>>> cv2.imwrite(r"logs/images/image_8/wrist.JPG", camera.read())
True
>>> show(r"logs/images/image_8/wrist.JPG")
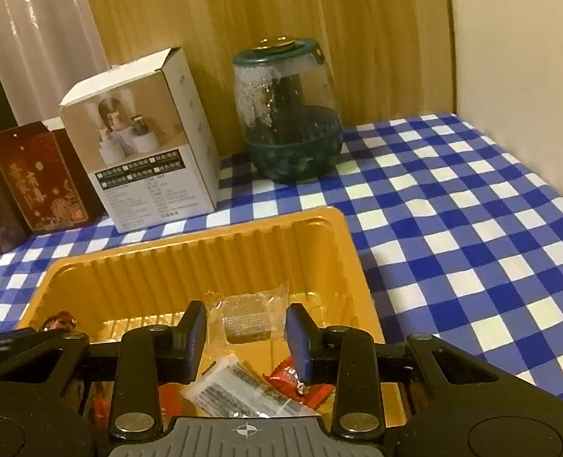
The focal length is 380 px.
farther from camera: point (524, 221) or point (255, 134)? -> Point (255, 134).
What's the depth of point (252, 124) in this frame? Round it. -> 17 in.
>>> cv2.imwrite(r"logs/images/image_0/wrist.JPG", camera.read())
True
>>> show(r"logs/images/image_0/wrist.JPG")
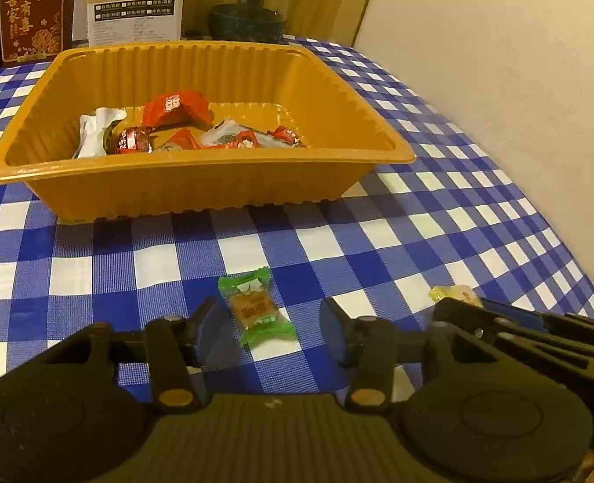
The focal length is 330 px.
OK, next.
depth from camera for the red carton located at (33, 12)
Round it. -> 10 in.
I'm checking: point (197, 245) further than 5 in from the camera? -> Yes.
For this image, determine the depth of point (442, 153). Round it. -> 15 in.
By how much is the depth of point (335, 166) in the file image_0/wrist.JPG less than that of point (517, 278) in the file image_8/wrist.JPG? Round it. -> 3 in.
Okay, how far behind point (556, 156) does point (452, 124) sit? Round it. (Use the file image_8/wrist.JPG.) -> 7 in.
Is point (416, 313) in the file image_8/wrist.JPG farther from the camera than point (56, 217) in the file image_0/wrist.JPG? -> Yes.
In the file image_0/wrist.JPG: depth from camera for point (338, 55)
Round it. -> 22 in.
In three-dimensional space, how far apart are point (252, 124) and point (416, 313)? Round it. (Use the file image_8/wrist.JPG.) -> 11 in.
